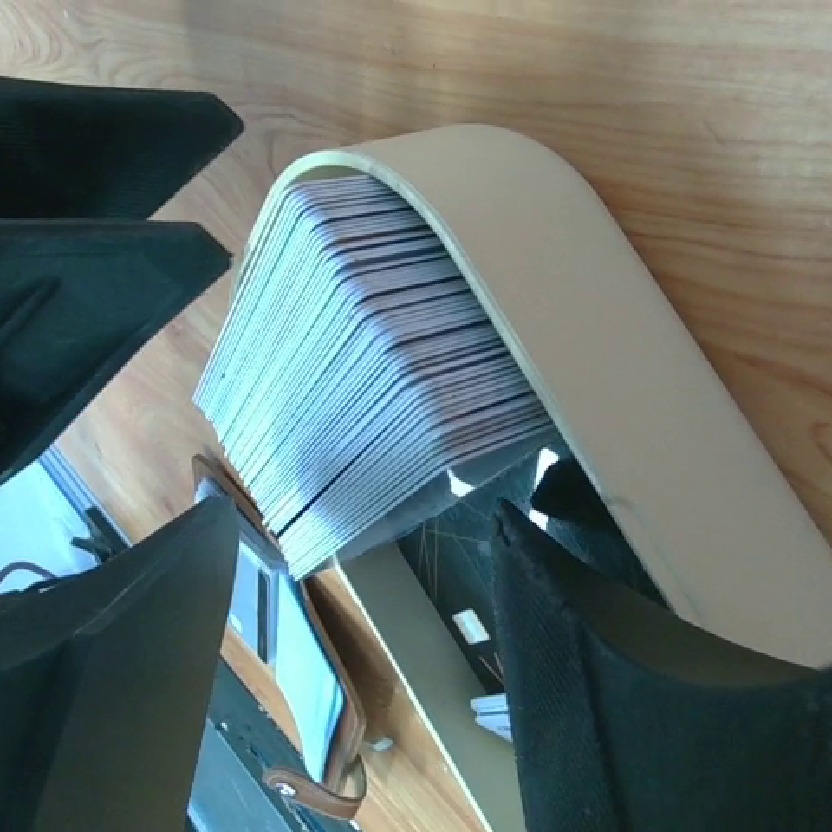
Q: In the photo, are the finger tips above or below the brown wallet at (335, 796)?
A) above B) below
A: A
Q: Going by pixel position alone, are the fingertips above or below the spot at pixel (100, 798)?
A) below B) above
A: B
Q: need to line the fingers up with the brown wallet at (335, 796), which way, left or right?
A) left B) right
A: A
